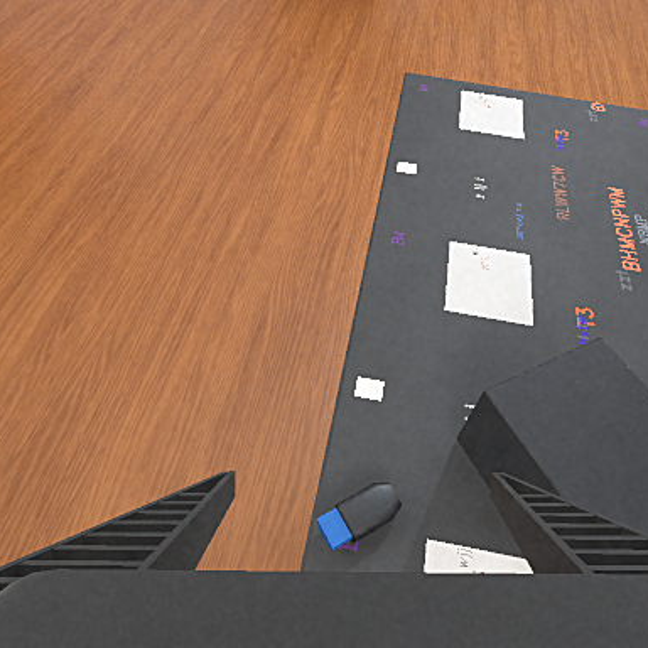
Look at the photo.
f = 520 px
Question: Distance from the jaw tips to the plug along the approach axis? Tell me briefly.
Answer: Approx. 0.083 m.

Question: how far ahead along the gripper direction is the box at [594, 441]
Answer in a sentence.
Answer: That'd be 0.073 m.

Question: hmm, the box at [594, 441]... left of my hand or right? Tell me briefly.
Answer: Right, no doubt.

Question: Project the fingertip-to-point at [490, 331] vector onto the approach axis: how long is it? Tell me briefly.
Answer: About 0.172 m along the axis.

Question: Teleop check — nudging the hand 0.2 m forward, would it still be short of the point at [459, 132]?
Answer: Yes

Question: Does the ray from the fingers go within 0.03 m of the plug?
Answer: No

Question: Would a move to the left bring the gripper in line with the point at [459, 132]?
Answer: No

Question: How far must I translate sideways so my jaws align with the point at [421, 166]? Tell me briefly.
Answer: 0.046 m to the right, more or less.

